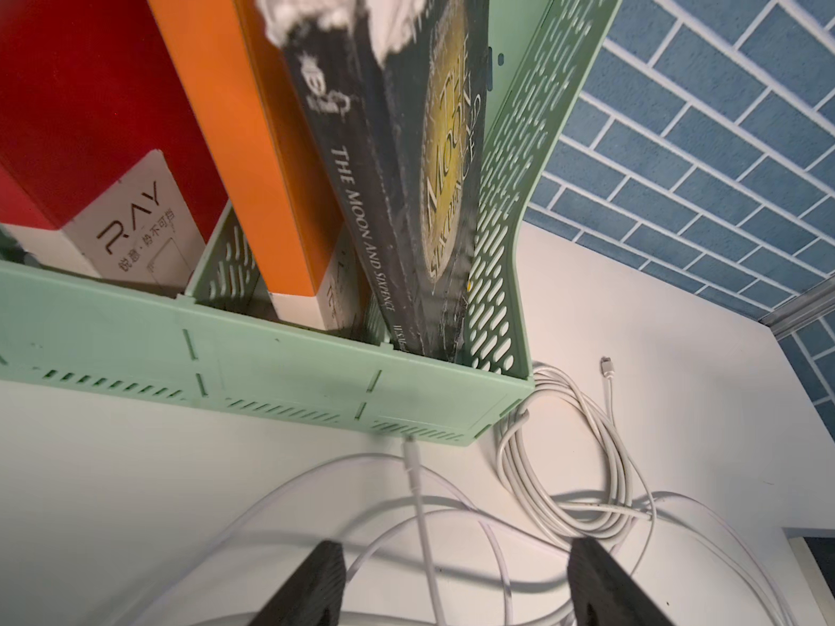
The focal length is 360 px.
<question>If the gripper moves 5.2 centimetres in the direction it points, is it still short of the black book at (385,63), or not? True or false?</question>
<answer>False.</answer>
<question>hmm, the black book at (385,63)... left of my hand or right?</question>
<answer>Left.</answer>
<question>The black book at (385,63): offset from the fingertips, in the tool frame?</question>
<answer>Left 1.5 centimetres, up 10.2 centimetres and forward 2.6 centimetres.</answer>
